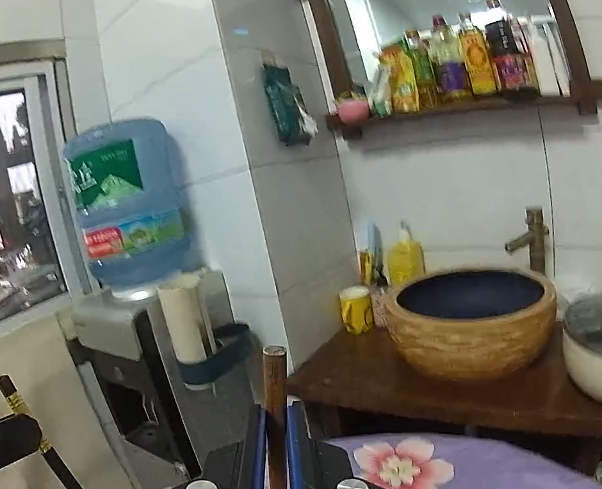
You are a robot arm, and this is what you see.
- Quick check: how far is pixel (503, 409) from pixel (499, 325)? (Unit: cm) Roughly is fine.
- 15 cm
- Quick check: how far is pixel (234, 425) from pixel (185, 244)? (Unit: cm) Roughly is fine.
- 50 cm
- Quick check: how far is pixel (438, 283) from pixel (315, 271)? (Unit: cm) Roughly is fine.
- 32 cm
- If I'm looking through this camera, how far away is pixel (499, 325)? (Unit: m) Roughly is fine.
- 0.61 m
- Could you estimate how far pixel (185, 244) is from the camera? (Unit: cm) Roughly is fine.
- 94 cm
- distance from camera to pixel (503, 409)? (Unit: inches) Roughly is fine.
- 23 in
